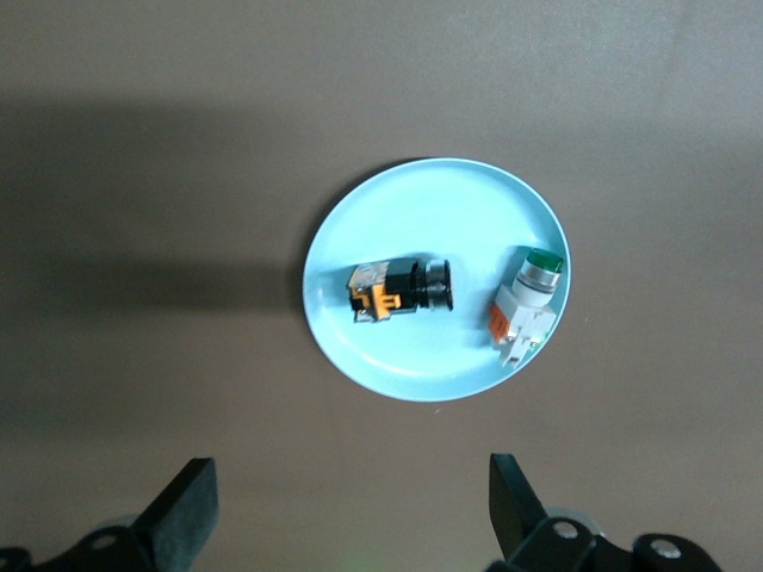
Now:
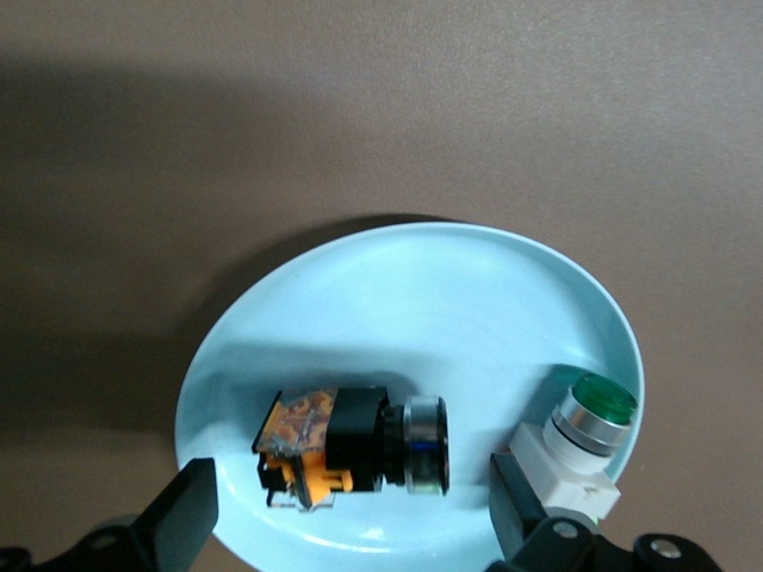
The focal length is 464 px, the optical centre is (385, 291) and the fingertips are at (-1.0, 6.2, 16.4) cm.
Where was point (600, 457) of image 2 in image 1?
[544, 293]
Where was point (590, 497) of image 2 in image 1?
[537, 318]
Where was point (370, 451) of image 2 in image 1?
[409, 285]
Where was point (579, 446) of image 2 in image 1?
[531, 287]
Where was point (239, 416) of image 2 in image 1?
[332, 287]
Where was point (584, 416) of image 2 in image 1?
[534, 270]
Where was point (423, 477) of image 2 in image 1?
[438, 301]
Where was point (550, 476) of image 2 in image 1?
[514, 306]
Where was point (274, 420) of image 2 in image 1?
[356, 275]
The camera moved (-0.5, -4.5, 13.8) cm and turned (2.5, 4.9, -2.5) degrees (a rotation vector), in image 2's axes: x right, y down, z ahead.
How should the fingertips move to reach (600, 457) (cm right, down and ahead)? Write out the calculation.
Match in image 1: (544, 293)
Lens distortion: small
Without the rotation = (544, 293) rotated by (-2.5, -4.9, 2.5) degrees = (500, 319)
Shift in y = 319 − 457 = -138 px
Pixels from centre = 319 − 291 = 28 px
Depth = (focal length × move down − pixels from centre × move ahead) ÷ shift = (464 × (-4.5) − 28 × 13.8) ÷ (-138) = (-2088 − 386.4) ÷ (-138) = -2474.4 ÷ (-138) = 17.9 cm
Right of the camera = (x − centre x) × depth ÷ focal length = (600 − 385) × 17.9 ÷ 464 = 8.3 cm
Down from the camera = (y − centre y) × depth ÷ focal length = (457 − 291) × 17.9 ÷ 464 = 6.4 cm
Offset = (right, down, depth) − fingertips = (8.3, 6.4, 17.9) − (-1.0, 6.2, 16.4) = (9.3, 0.2, 1.5) cm
Between the fingers? no
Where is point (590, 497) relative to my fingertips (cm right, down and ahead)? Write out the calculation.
Match in image 1: (537, 318)
Lens distortion: small
Without the rotation = (537, 318) rotated by (-2.5, -4.9, 2.5) degrees = (493, 343)
Shift in y = 343 − 497 = -154 px
Pixels from centre = 343 − 291 = 52 px
Depth = (focal length × move down − pixels from centre × move ahead) ÷ shift = (464 × (-4.5) − 52 × 13.8) ÷ (-154) = (-2088 − 717.6) ÷ (-154) = -2805.6 ÷ (-154) = 18.2 cm
Right of the camera ≈ 8.2 cm
Down from the camera ≈ 8.2 cm
Offset = (right, down, depth) − fingertips = (8.2, 8.2, 18.2) − (-1.0, 6.2, 16.4) = (9.2, 2.0, 1.8) cm
Between the fingers? no
